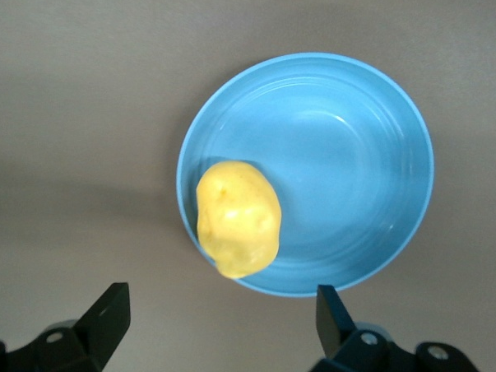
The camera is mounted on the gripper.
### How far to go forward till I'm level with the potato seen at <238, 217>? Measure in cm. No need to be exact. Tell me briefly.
6 cm.

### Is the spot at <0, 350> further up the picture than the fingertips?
No.

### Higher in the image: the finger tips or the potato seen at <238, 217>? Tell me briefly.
In the image, the potato seen at <238, 217> appears higher than the finger tips.

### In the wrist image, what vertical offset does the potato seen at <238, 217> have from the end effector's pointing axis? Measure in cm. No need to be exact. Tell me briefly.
2 cm up relative to the gripper axis.

